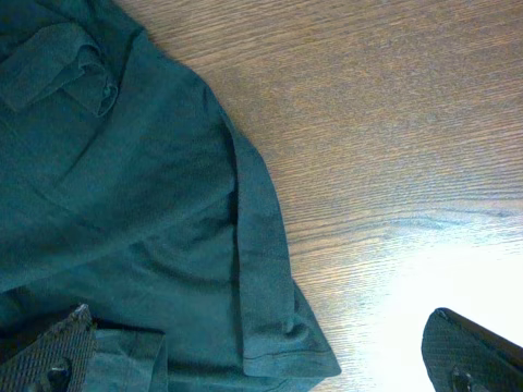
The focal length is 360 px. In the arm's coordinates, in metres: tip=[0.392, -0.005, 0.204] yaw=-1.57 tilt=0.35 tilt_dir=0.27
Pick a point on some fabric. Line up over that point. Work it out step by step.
Fabric: at (95, 201)
Where the gripper would land: (283, 213)
Offset right in the image ≈ -0.171 m
Offset up in the image ≈ 0.008 m
Image right, in the arm's axes = (cos(yaw), sin(yaw)) = (cos(-1.57), sin(-1.57)) = (0.001, -1.000)
Image up, in the arm's axes = (-sin(yaw), cos(yaw)) = (1.000, 0.001)
Move = offset right × image right + offset up × image up = -0.171 × (0.001, -1.000) + 0.008 × (1.000, 0.001) = (0.008, 0.171) m
Target = tip + move = (0.392, -0.005) + (0.008, 0.171) = (0.400, 0.166) m
Distance to move = √(0.008² + 0.171²) = 0.171 m
Lined up already (within 0.02 m)? 0.171 ≥ 0.02, so no
